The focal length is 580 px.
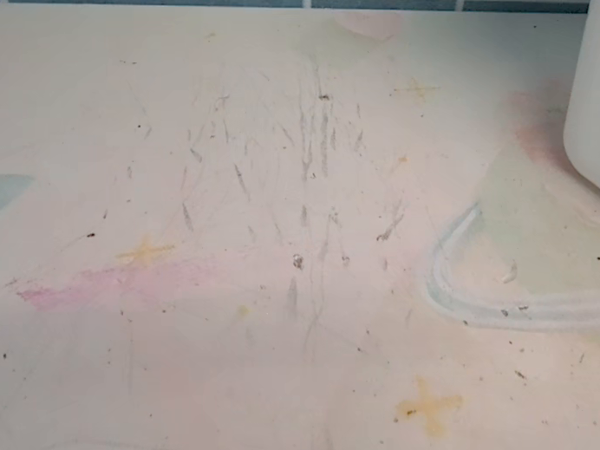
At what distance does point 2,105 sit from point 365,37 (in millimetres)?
227

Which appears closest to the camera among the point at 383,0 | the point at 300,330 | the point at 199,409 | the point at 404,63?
the point at 199,409

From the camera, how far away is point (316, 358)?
0.728 ft

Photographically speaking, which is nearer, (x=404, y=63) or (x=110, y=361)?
(x=110, y=361)

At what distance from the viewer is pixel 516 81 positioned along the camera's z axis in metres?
0.374

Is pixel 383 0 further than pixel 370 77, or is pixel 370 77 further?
pixel 383 0

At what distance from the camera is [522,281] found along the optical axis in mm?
245

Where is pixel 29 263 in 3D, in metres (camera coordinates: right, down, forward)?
(-0.110, 0.016, 0.266)

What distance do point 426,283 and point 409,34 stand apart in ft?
0.775

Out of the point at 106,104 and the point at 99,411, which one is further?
the point at 106,104

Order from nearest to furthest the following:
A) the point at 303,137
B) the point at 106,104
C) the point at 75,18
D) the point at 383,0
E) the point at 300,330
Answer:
the point at 300,330
the point at 303,137
the point at 106,104
the point at 75,18
the point at 383,0

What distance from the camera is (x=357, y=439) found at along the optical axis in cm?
19.6

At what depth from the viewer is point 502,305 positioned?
235 millimetres

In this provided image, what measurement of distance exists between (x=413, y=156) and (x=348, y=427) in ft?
0.524

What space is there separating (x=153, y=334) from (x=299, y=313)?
2.19 inches

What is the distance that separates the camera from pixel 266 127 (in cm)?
33.8

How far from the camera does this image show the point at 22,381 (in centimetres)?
22.3

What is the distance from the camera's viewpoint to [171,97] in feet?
1.186

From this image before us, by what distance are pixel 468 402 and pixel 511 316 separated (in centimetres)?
4.5

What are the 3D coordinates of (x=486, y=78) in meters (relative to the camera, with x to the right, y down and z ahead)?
(0.126, -0.090, 0.377)

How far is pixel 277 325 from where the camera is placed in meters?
0.234

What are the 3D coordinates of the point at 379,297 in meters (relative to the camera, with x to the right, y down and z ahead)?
(0.035, 0.029, 0.243)

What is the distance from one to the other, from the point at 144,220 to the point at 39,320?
61 mm
